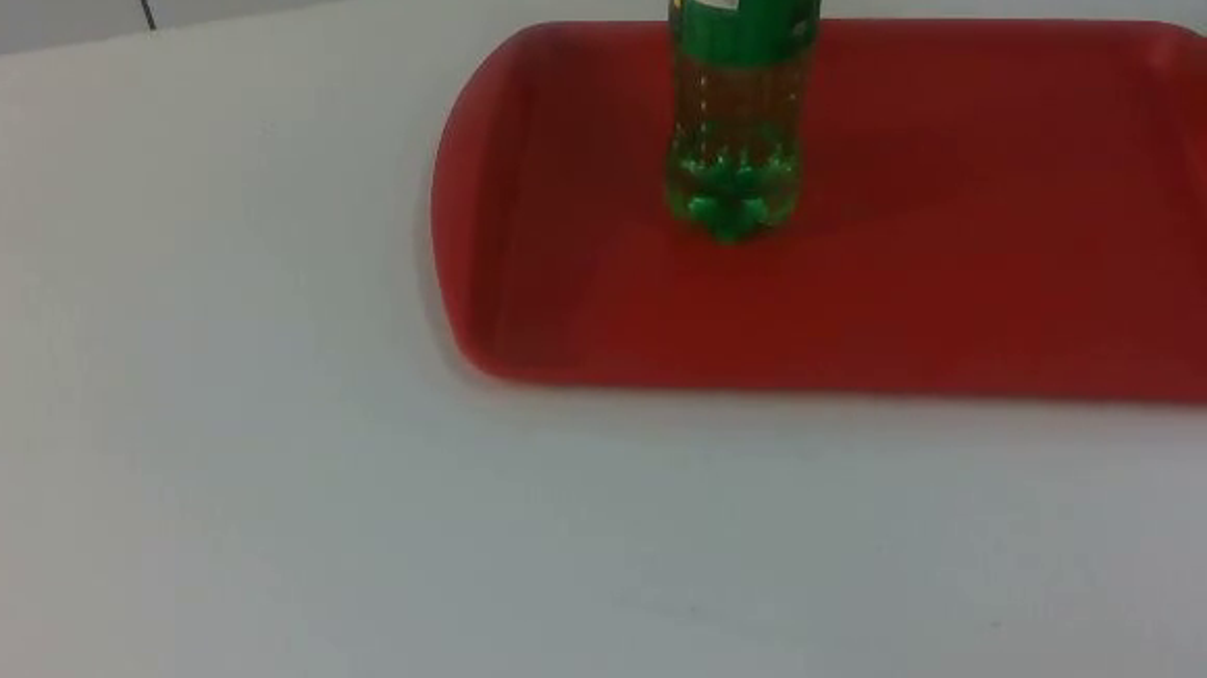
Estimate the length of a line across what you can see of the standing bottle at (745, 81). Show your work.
Actual span ≈ 5.4 cm
Opposite edges: (672, 80), (805, 82)
Span in pixels = √((805 − 672)² + (82 − 80)²) = 133 px
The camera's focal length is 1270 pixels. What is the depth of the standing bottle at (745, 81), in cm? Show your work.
Distance = focal length × actual span ÷ span in pixels = 1270 × 5.4 ÷ 133 = 51.6 cm
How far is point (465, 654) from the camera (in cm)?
45.1
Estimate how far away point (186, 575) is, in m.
0.478
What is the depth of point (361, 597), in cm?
46.8
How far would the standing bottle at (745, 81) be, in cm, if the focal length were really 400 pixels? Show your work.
Distance = focal length × actual span ÷ span in pixels = 400 × 5.4 ÷ 133 = 16.2 cm
